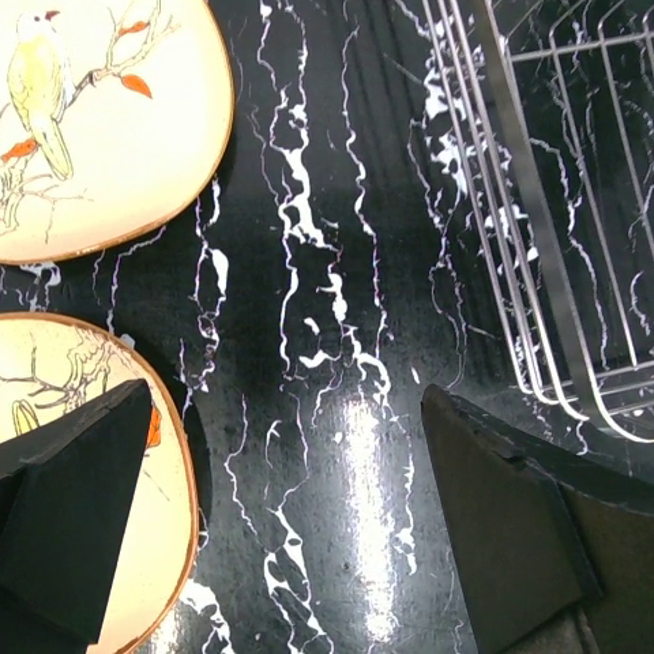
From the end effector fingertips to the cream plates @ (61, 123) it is 25.1 cm.
